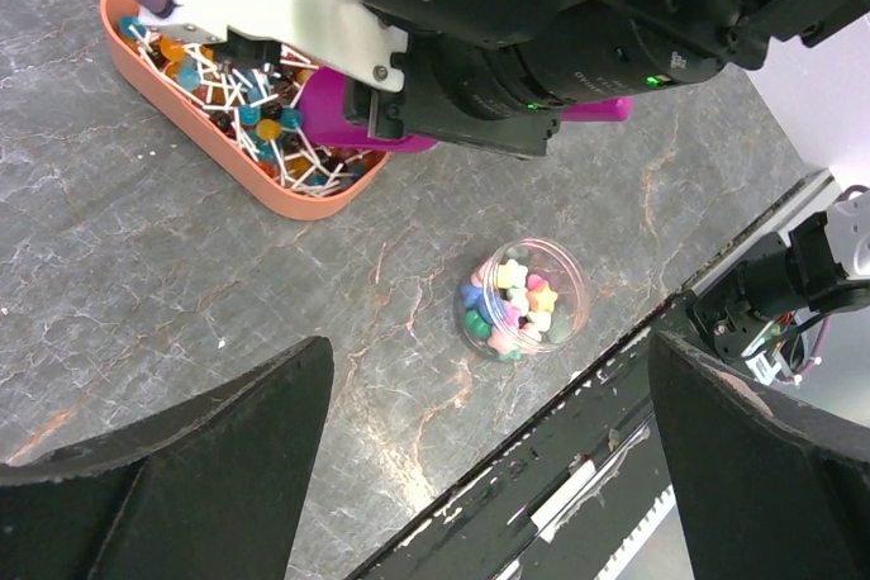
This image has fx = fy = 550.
<question>Looking at this frame, how far are the fingertips from the tan oval tray at (298, 207), in centimetres? Tell me briefly.</question>
<answer>About 25 cm from the tan oval tray at (298, 207).</answer>
<question>How far does the hand need to go straight ahead to be even with the jar at (521, 295), in centimetres? Tell me briefly.</question>
<answer>Roughly 18 cm.</answer>
